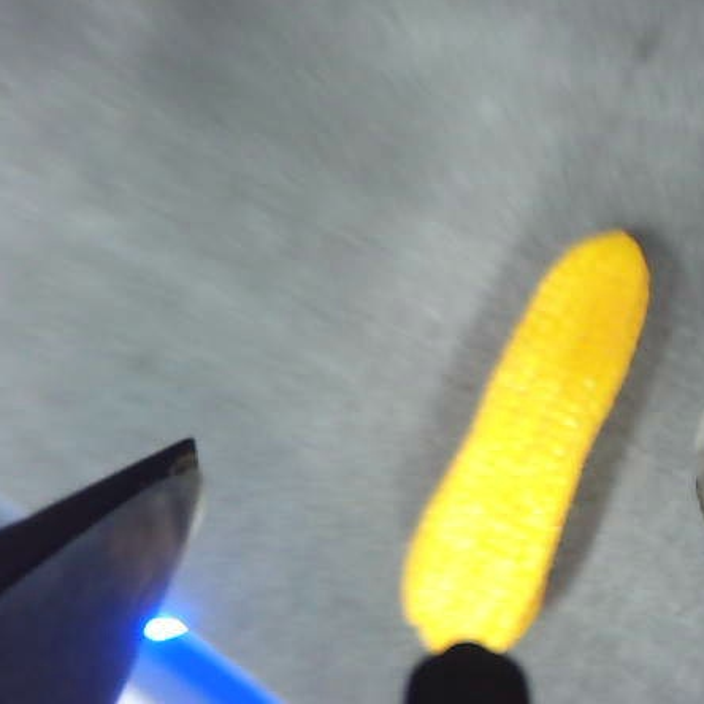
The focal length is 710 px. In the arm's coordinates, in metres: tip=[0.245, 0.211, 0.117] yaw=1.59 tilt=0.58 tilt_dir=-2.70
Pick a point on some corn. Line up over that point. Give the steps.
Corn: at (487, 533)
Going straight down, the gripper lands at: (521, 450)
Gap right in the picture: about -0.009 m
Gap up in the picture: about -0.024 m
Picture right, in the arm's axes = (cos(yaw), sin(yaw)) = (cos(1.59), sin(1.59)) = (-0.019, 1.000)
Picture up, in the arm's axes = (-sin(yaw), cos(yaw)) = (-1.000, -0.019)
Move = gap right * picture right + gap up * picture up = -0.009 * (-0.019, 1.000) + (-0.024) * (-1.000, -0.019) = (0.024, -0.009) m
Target = tip + move = (0.245, 0.211) + (0.024, -0.009) = (0.269, 0.202) m
Length of the move = sqrt(0.024^2 + (-0.009)^2) = 0.026 m
Already lined up (within 0.02 m)? 0.026 >= 0.02, so no
